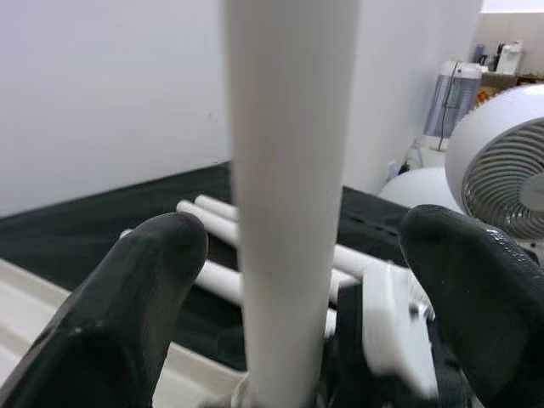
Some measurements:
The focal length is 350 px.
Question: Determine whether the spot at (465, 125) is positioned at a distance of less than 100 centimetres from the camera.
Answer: yep

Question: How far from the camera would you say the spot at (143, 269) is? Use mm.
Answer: It's about 66 millimetres away.

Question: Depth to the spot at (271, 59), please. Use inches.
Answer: It's roughly 3.0 inches from the lens.

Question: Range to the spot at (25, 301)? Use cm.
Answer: 37.9 centimetres or so.

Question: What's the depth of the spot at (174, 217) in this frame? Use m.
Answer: Close to 0.087 metres.

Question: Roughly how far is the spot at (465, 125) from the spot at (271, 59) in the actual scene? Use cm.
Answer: I get 65.9 centimetres.

